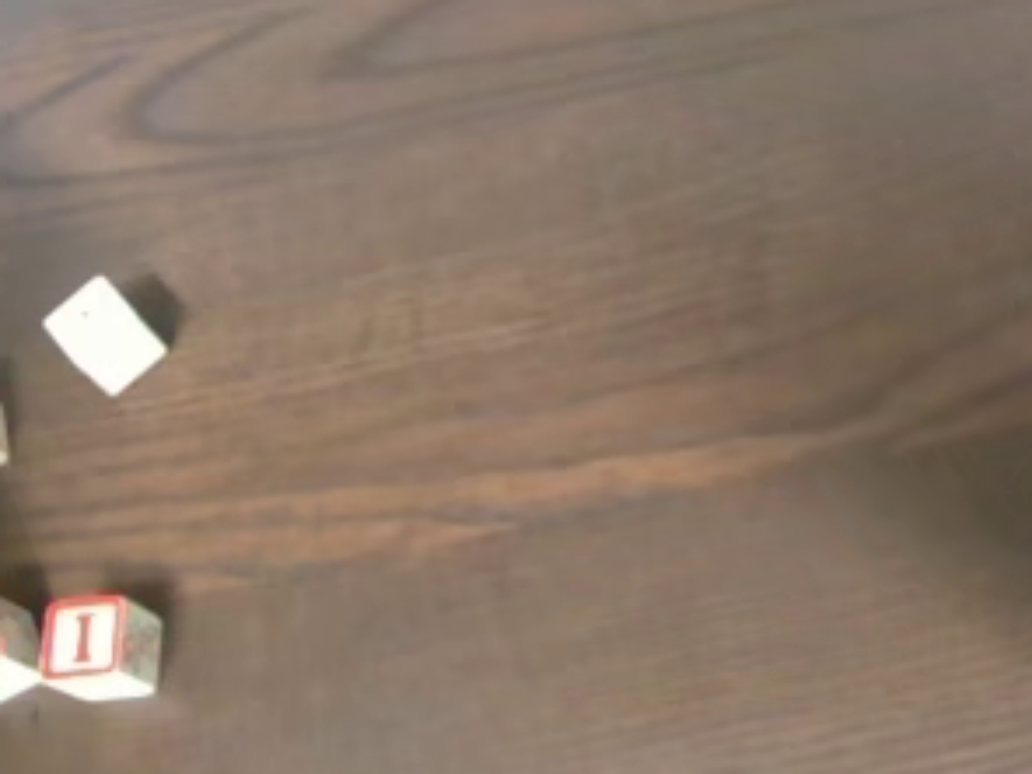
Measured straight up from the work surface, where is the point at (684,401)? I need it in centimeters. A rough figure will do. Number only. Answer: 0
